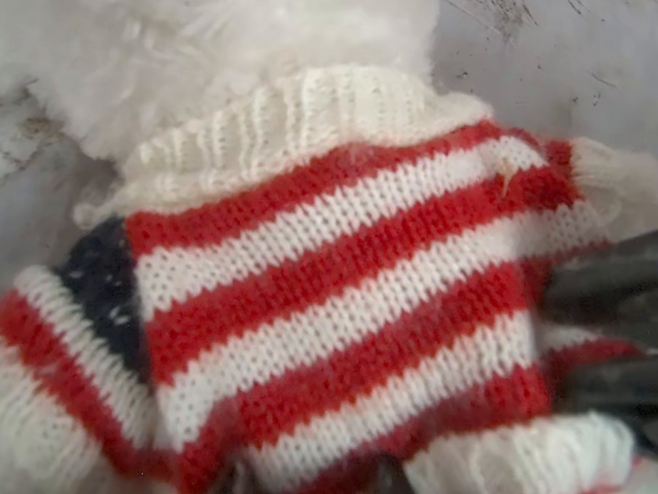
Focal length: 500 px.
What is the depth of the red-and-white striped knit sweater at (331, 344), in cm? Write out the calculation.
Real size ≈ 12.0 cm
Endpoints: (26, 469), (602, 235)
Apparent size = √((602 - 26)² + (469 - 235)²) = 622 px
Distance = focal length × real size / apparent size = 500 × 12.0 / 622 = 9.6 cm
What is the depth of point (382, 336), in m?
0.089
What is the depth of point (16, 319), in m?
0.094
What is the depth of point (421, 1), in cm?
11.3
